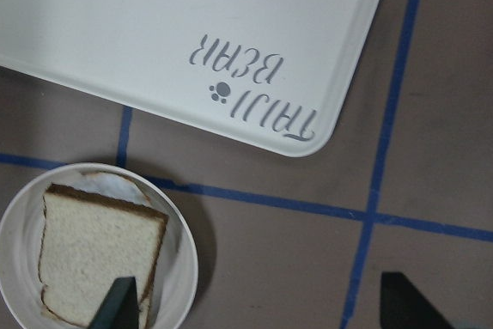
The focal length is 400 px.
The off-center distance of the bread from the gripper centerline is 127 millimeters to the left.
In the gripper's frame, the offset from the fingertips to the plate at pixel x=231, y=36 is 8 millimeters to the left, 130 millimeters up and 226 millimeters forward.
